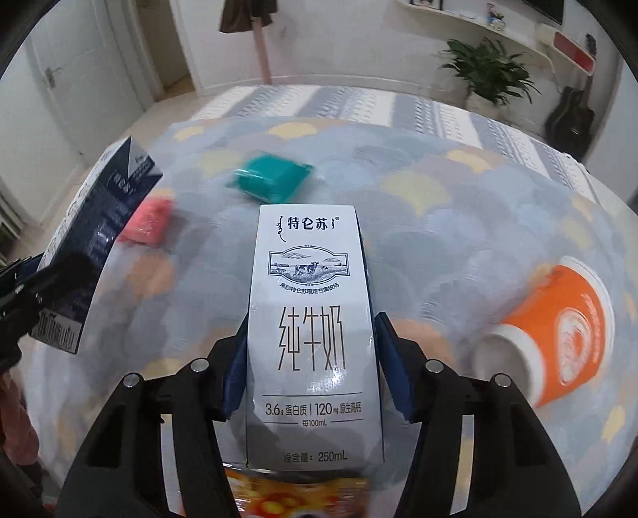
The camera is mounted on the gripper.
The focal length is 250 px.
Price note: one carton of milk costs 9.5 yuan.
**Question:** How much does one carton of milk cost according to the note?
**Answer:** 9.5 yuan

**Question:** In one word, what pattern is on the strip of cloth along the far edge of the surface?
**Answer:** Striped

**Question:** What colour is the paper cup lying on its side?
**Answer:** The cup is orange and white.

**Question:** The pink packet at pixel <149, 221>: more than 0.3 m from the lens or not?
**Answer:** nope

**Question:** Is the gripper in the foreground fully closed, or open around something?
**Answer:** Open around a carton

**Question:** Compute the norm of the vector from the pink packet at pixel <149, 221> to the point at <258, 270>.
**Answer:** approximately 0.140 m

**Question:** dist the teal packet at pixel <271, 179> to the table at pixel <438, 223>?
**Answer:** approximately 0.129 m

